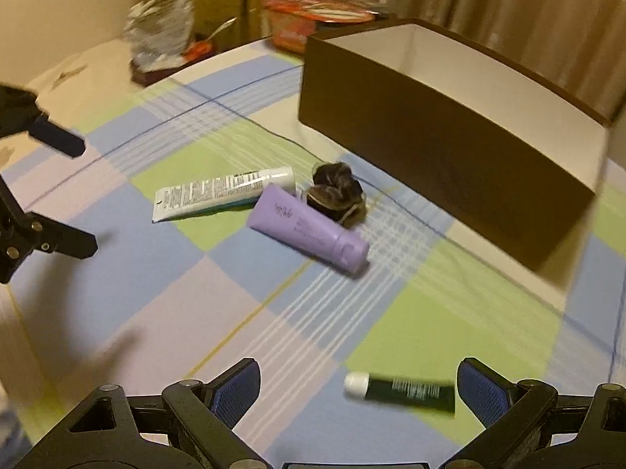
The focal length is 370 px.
> Can you estimate how wide the purple tube actually is?
34mm, roughly.
> Tell me the distance from the viewpoint to the box located at (464, 125).
I'd say 302mm.
> What's the depth to the purple tube?
Close to 308mm.
